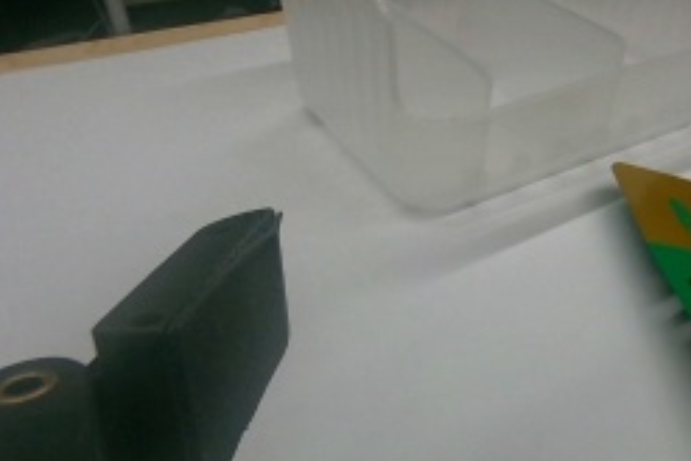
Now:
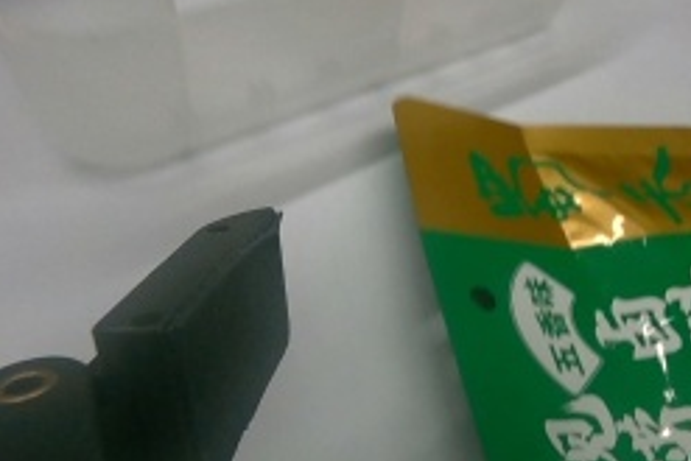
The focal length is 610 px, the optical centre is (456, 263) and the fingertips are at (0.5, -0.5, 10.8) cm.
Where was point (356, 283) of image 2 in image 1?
[599, 282]
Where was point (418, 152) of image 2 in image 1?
[635, 197]
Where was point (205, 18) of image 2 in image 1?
[505, 111]
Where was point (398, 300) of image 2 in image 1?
[631, 293]
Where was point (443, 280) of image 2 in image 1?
[670, 274]
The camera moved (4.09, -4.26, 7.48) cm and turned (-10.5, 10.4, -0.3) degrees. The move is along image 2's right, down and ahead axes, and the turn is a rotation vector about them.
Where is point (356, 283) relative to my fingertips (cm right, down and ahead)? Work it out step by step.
Match in image 1: (599, 282)
Lens distortion: small
With the camera's turn undone = (599, 282) rotated by (10.5, -10.4, 0.3) degrees = (487, 171)
Parallax in x = 487 - 356 = 131 px
Pixels from centre = 487 - 456 = 31 px
Depth = (focal length * move right - pixels from centre * move ahead) / parallax = (610 * 4.09 - 31 * 7.48) / 131 = (2494.9 - 231.88) / 131 = 2263.02 / 131 = 17.3 cm
Right of the camera = (x - centre x) * depth / focal length = (356 - 456) * 17.3 / 610 = -2.8 cm
Down from the camera = (y - centre y) * depth / focal length = (283 - 263) * 17.3 / 610 = 0.6 cm
From the fingertips = (right, down, depth) - fingertips = (-2.8, 0.6, 17.3) - (0.5, -0.5, 10.8) = (-3.3, 1.1, 6.5) cm
Between the fingers? no
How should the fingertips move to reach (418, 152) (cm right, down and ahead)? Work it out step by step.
Match in image 1: (635, 197)
Lens distortion: small
With the camera's turn undone = (635, 197) rotated by (10.5, -10.4, 0.3) degrees = (524, 85)
Parallax in x = 524 - 418 = 106 px
Pixels from centre = 524 - 456 = 68 px
Depth = (focal length * move right - pixels from centre * move ahead) / parallax = (610 * 4.09 - 68 * 7.48) / 106 = (2494.9 - 508.64) / 106 = 1986.26 / 106 = 18.7 cm
Right of the camera = (x - centre x) * depth / focal length = (418 - 456) * 18.7 / 610 = -1.2 cm
Down from the camera = (y - centre y) * depth / focal length = (152 - 263) * 18.7 / 610 = -3.4 cm
From the fingertips = (right, down, depth) - fingertips = (-1.2, -3.4, 18.7) - (0.5, -0.5, 10.8) = (-1.7, -2.9, 7.9) cm
Between the fingers? no
